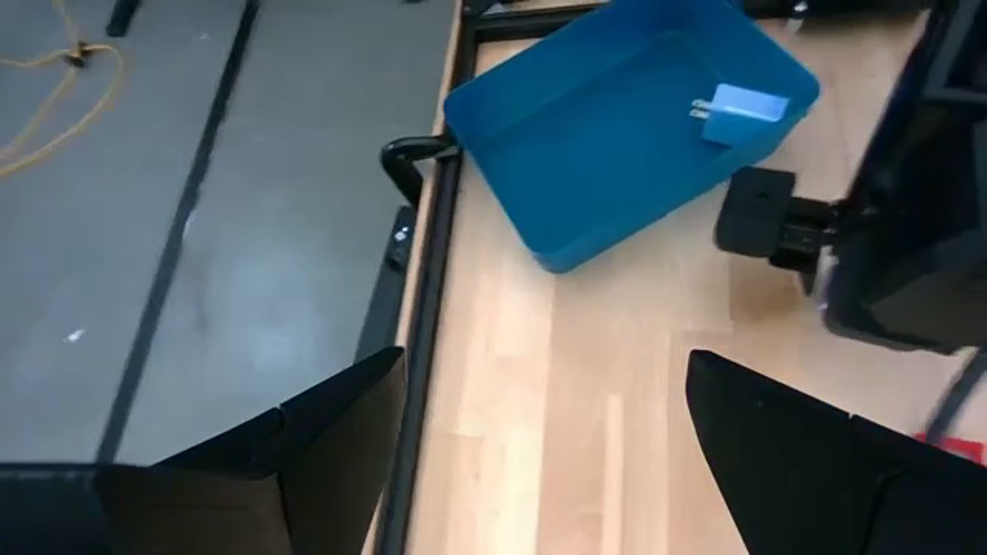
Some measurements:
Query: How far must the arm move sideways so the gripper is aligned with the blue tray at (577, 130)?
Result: Right: 65 mm
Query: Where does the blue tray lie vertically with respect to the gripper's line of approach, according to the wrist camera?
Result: Up: 29 mm
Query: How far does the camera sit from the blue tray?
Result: 480 mm
